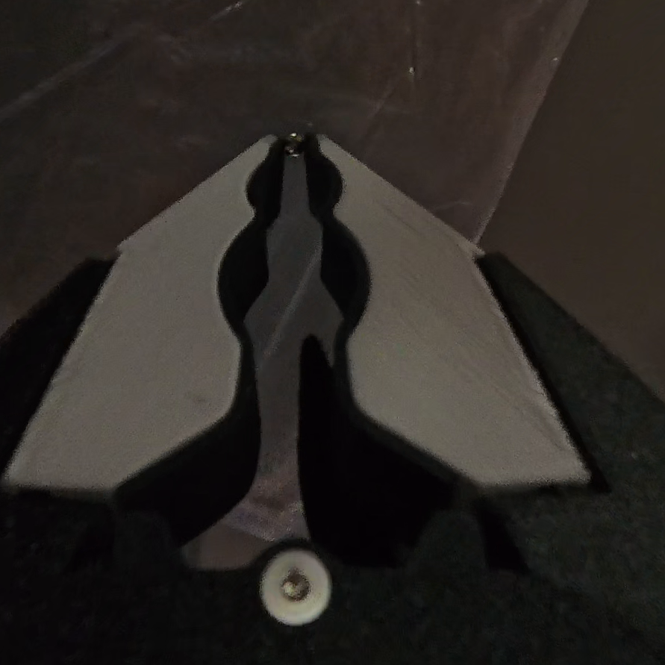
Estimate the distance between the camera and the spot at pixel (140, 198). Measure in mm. I'd estimate 161 mm.
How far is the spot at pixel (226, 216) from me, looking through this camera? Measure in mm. It's 102 mm away.
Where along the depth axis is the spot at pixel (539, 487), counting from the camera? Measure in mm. Approximately 70 mm.
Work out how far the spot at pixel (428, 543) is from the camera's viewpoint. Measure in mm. I'd estimate 64 mm.
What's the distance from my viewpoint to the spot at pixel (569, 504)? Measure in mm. It's roughly 69 mm from the lens.
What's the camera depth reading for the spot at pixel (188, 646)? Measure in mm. I'd estimate 54 mm.
